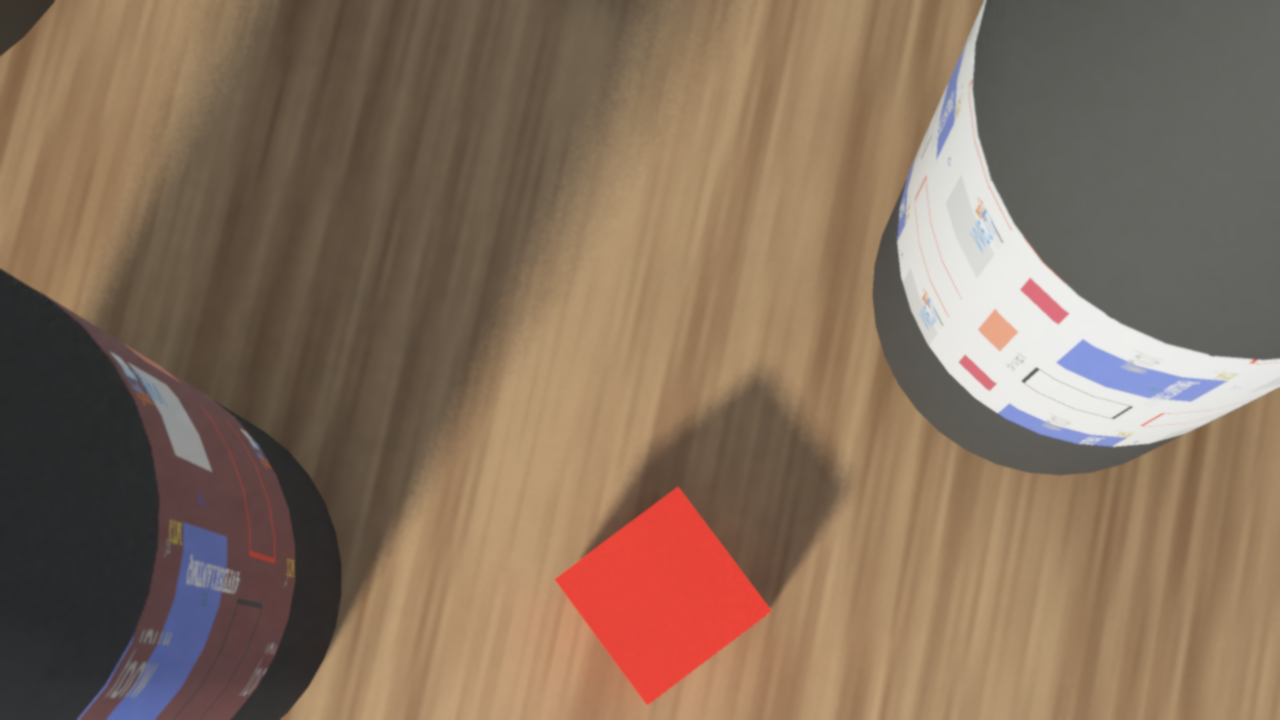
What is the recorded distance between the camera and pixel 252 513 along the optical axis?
25.9 centimetres

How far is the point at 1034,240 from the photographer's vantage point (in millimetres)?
211

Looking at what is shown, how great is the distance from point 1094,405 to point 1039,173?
2.58 inches

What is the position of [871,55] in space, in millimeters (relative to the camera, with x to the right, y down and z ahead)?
(39, -51, 337)

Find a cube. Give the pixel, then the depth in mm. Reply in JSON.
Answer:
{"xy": [662, 596], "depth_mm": 299}

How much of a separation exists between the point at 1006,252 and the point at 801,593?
0.368 ft

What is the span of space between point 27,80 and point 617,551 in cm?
13.2

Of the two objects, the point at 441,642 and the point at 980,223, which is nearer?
the point at 980,223

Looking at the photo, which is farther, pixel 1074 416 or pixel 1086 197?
pixel 1074 416

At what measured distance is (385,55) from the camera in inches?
13.33

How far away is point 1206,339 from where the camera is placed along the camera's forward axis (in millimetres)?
205

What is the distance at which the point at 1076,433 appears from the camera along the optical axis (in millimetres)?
277

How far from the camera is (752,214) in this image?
0.333 metres

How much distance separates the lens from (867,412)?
327 millimetres

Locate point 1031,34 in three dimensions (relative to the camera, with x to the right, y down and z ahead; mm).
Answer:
(37, -31, 189)

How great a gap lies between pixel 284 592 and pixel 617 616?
5.1 centimetres

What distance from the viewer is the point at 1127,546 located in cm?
32.2

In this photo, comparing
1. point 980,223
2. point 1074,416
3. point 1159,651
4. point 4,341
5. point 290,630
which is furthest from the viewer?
point 1159,651
